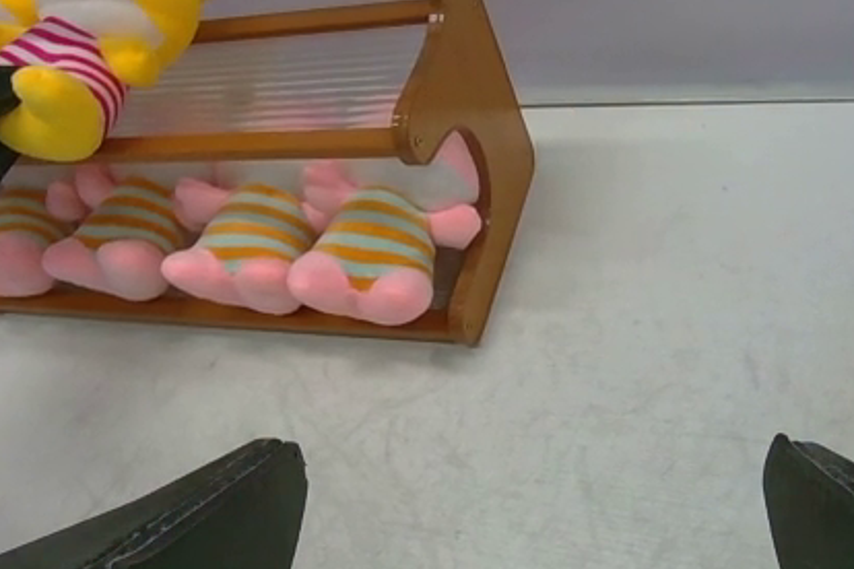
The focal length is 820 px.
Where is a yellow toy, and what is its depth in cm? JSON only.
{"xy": [118, 1], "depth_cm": 52.8}
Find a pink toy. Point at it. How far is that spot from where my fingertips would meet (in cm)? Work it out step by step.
Where the fingertips would meet: pixel (518, 446), depth: about 14.9 cm
Pink toy: pixel (260, 227), depth: about 57.1 cm
Forward = object depth - fingertip depth = 57.1 - 14.9 = 42.2 cm
Right of the fingertips: about -19.0 cm
Down from the fingertips: about -10.0 cm
Straight-line distance = sqrt(forward^2 + right^2 + down^2) = sqrt(42.2^2 + (-19.0)^2 + (-10.0)^2) = 47.3 cm
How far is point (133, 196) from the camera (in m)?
0.633
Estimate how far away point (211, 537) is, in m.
0.109
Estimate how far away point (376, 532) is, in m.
0.514
